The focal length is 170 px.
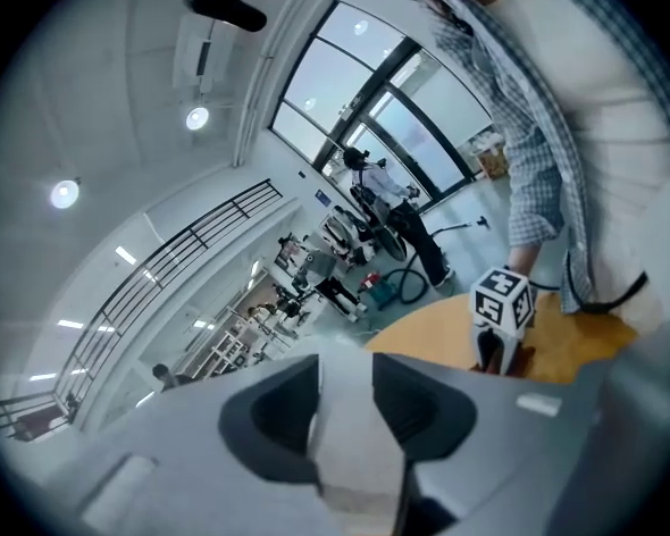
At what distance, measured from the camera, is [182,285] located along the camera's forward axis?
2406mm

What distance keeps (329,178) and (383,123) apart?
66.34 inches

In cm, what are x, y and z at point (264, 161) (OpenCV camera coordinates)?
(-182.1, -272.6, 382.2)

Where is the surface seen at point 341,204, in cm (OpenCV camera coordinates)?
(14.4, -148.7, 389.1)

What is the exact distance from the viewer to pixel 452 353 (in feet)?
1.189

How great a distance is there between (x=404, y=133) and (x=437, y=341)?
3338mm

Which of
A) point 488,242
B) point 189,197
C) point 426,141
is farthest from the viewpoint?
point 189,197

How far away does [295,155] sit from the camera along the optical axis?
137.81 inches

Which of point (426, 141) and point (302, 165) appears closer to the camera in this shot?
point (426, 141)

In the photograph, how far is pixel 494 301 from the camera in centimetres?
19.3

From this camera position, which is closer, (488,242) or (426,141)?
(488,242)

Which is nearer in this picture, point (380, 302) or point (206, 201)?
point (380, 302)

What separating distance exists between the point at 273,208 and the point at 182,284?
99.35 inches

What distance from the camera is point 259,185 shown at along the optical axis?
400.0cm

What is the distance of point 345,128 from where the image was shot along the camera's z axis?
9.005 ft

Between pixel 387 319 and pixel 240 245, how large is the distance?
10.197 ft

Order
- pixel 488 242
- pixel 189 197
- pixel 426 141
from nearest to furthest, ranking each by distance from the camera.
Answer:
1. pixel 488 242
2. pixel 426 141
3. pixel 189 197

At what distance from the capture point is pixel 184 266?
109.34 inches

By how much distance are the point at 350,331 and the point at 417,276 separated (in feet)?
3.823

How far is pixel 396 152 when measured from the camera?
2.684 m

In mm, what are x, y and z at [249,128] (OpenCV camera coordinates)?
(-1933, -3133, 3012)

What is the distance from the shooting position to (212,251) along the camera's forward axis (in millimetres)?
2842

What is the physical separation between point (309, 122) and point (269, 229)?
2.521m
